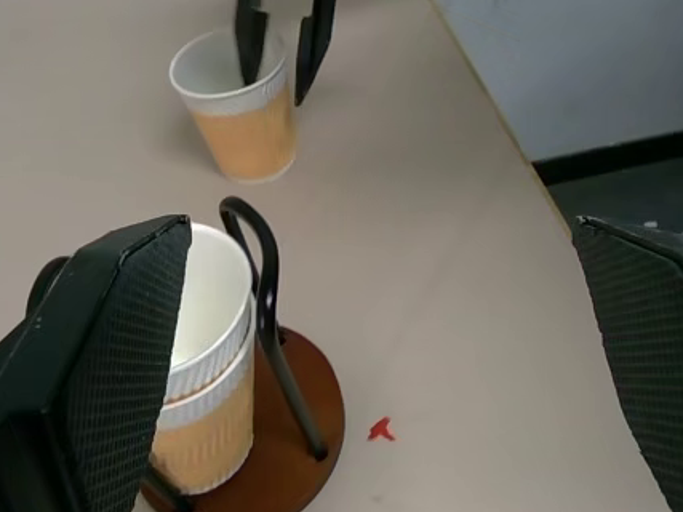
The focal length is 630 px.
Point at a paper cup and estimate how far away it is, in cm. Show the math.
Location: (245, 122)
Edges: (223, 30), (242, 181)
Apparent size = √((242 − 223)² + (181 − 30)²) = 152 px
Actual size ≈ 9.7 cm
Depth = focal length × actual size / apparent size = 630 × 9.7 / 152 = 40.2 cm
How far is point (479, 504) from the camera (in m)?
0.267
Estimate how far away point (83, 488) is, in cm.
6.6
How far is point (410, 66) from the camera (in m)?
0.473
